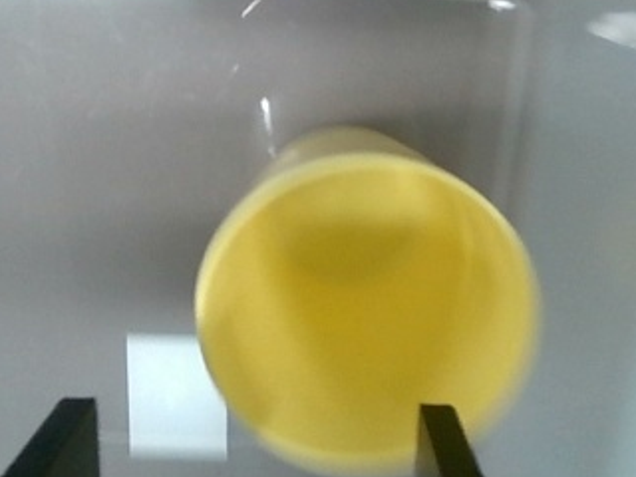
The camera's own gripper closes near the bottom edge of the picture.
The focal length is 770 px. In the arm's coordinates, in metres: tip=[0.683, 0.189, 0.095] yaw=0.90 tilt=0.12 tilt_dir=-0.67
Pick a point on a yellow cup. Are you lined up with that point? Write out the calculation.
Yellow cup: at (368, 293)
Where the gripper would land: (263, 414)
Offset right in the picture ≈ 0.030 m
Offset up in the picture ≈ 0.005 m
Picture right, in the arm's axes = (cos(yaw), sin(yaw)) = (cos(0.90), sin(0.90)) = (0.622, 0.783)
Picture up, in the arm's axes = (-sin(yaw), cos(yaw)) = (-0.783, 0.622)
Move = offset right × picture right + offset up × picture up = 0.030 × (0.622, 0.783) + 0.005 × (-0.783, 0.622) = (0.015, 0.027) m
New position = tip + move = (0.683, 0.189) + (0.015, 0.027) = (0.698, 0.216) m
Distance to move = √(0.015² + 0.027²) = 0.031 m
Lined up (within 0.02 m)? 0.031 ≥ 0.02, so no
